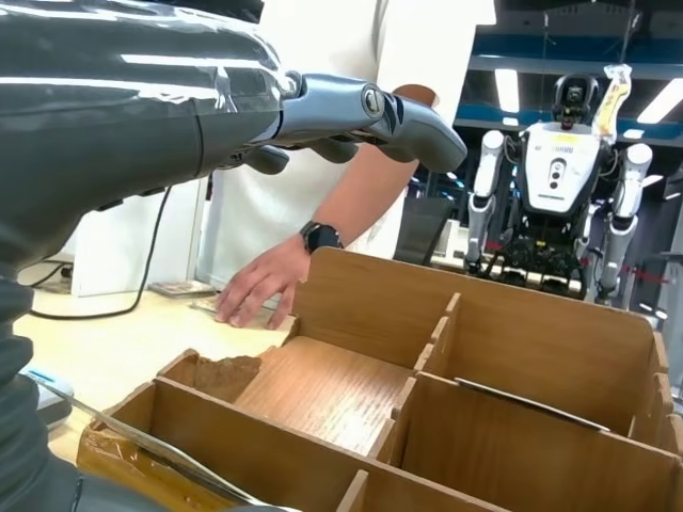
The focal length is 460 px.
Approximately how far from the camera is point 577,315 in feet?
0.765

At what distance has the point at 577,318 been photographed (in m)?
0.233

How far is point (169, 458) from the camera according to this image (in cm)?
15.4

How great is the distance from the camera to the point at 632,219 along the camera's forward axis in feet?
6.000
